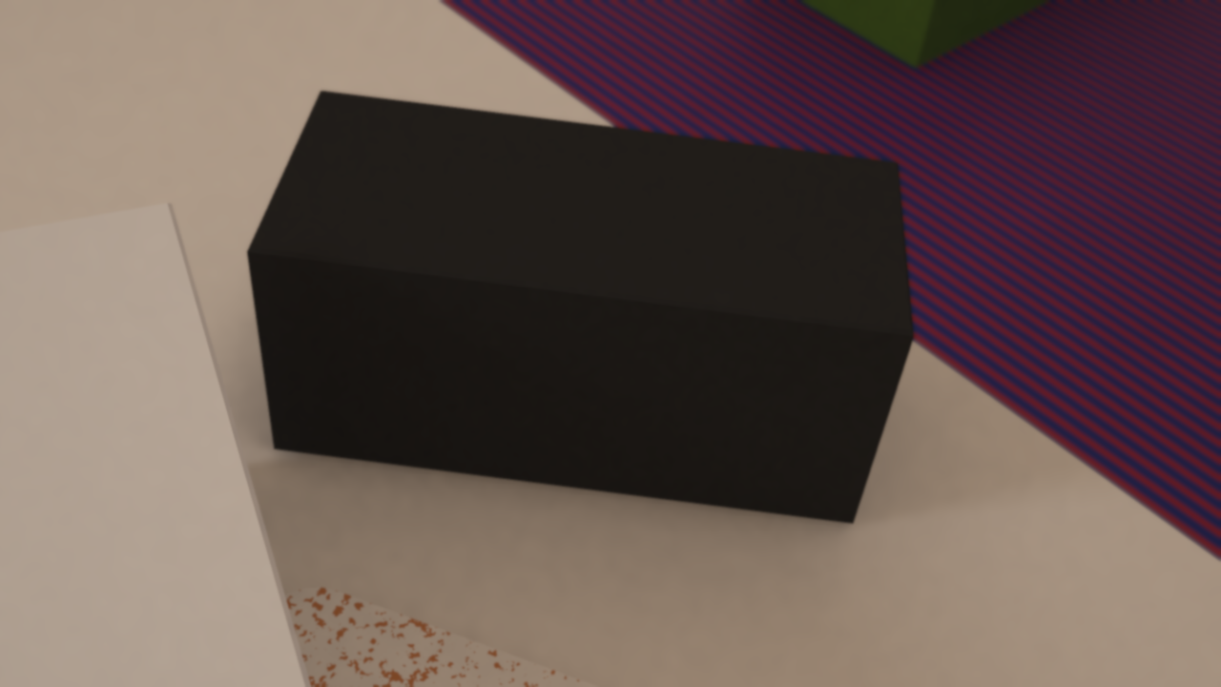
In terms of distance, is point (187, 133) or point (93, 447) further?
point (187, 133)

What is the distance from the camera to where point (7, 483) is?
205 millimetres

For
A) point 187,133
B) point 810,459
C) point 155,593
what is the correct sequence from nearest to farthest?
point 155,593, point 810,459, point 187,133

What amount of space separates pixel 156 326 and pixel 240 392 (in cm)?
9.7

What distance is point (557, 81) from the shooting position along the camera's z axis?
1.60 metres

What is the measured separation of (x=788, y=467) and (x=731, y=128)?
1294 mm

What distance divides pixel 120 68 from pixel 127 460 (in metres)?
0.25

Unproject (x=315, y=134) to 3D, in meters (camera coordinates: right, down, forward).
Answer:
(-0.065, -0.046, 0.301)

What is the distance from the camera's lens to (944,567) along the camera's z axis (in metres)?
0.31

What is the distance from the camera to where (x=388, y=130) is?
0.30 meters

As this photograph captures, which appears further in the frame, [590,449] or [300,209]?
[590,449]

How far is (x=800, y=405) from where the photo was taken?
11.31 inches

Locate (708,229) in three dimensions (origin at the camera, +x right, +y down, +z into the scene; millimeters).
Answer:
(21, -24, 288)

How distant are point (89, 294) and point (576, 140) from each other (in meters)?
0.12

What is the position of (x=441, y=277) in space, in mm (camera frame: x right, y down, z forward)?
(-34, -13, 272)

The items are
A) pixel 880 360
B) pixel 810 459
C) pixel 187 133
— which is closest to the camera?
pixel 880 360

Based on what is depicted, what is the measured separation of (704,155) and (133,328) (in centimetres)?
13.4

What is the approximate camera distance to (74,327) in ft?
0.75

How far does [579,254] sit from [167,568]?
113mm

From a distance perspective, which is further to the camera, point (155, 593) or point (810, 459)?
point (810, 459)

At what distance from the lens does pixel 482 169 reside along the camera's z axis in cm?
29.7

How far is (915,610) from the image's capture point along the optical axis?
0.974ft

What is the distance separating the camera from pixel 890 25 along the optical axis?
66.19 inches
